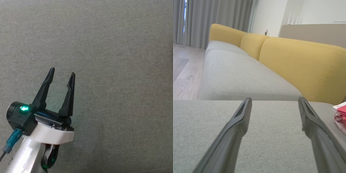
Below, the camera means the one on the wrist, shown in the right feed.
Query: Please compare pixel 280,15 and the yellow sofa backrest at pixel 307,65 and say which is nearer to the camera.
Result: yellow sofa backrest at pixel 307,65
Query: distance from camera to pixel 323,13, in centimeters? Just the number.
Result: 137.9
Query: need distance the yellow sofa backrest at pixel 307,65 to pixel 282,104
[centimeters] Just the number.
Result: 48.8
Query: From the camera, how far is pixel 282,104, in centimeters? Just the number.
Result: 42.3
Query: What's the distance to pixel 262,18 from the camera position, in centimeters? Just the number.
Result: 250.4
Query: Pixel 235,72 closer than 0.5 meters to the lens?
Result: no
